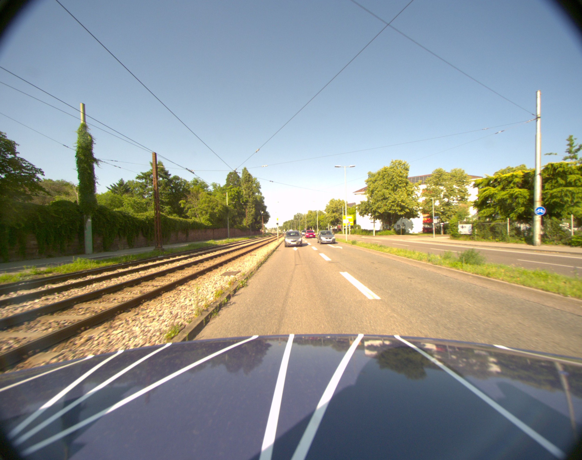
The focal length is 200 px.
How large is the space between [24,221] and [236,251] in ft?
38.2

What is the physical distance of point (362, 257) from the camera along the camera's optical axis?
11481 millimetres

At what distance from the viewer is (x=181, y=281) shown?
7.21 meters

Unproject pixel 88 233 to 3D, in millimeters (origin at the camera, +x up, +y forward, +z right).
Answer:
(-77, 14025, -14008)

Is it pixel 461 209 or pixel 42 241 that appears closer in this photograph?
pixel 42 241

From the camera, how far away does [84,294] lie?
580cm

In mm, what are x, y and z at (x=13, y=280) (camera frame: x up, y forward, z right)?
(-1645, 6960, -9494)

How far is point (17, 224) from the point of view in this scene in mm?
10544

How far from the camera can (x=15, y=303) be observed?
5.35 meters

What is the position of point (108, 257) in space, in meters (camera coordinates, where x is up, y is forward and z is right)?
(-1.63, 13.23, -11.86)

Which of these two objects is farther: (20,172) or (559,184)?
(559,184)

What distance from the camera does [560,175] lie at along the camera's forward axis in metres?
13.6

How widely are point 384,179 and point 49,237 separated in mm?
46532

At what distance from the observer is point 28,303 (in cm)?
499

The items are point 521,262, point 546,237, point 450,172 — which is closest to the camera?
point 521,262

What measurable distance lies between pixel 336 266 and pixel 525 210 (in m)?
19.1

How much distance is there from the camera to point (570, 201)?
16343 mm

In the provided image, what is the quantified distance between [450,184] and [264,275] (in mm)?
47144

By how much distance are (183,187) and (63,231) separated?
142ft

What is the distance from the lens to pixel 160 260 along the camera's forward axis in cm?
1213

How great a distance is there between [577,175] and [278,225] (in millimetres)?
26144

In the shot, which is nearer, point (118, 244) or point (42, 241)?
point (42, 241)

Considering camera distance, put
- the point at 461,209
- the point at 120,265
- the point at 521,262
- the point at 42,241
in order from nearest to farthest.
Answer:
1. the point at 521,262
2. the point at 120,265
3. the point at 42,241
4. the point at 461,209
